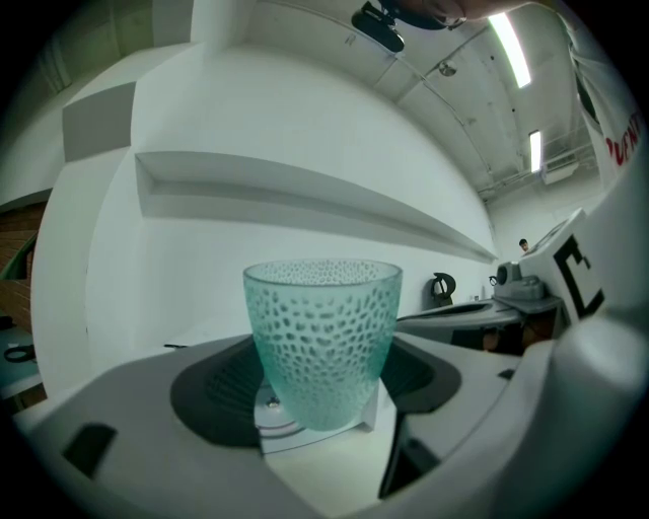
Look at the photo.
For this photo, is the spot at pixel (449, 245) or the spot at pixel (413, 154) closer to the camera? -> the spot at pixel (413, 154)
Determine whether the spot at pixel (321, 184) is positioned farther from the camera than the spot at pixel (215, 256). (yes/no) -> yes
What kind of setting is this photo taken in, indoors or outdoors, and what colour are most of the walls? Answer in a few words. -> Indoors, with white walls
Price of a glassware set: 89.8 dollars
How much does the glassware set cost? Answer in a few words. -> 89.8 dollars
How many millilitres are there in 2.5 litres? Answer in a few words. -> 2500 millilitres
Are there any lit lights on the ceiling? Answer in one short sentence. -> Yes, there are lit lights on the ceiling.
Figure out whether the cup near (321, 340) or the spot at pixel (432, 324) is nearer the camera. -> the cup near (321, 340)
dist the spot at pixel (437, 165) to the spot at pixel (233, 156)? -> approximately 172.3 centimeters
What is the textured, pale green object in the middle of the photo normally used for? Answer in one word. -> Drinking
